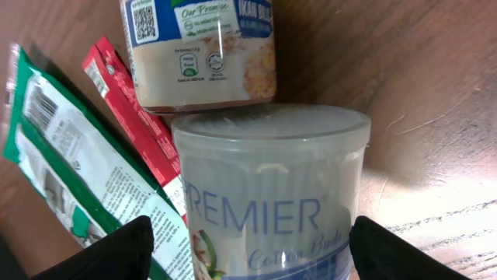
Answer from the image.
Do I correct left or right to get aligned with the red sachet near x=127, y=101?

Left.

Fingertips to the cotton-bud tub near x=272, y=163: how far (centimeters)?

Roughly 3.4 centimeters.

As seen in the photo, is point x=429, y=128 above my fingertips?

Yes.

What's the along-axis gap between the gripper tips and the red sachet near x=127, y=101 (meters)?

Roughly 0.108 meters.

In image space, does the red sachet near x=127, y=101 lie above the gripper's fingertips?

Yes.

